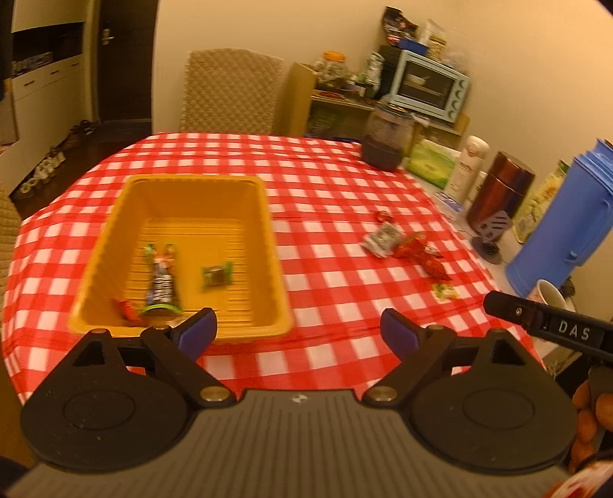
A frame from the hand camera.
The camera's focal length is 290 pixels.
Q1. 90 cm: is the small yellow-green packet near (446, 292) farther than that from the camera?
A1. no

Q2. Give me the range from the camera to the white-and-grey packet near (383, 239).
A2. around 45.6 cm

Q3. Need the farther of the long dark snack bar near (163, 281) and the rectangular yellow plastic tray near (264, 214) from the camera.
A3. the rectangular yellow plastic tray

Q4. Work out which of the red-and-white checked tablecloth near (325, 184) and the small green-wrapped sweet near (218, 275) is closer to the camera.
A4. the small green-wrapped sweet

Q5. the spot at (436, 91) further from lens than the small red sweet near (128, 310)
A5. yes

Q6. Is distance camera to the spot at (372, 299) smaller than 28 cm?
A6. no

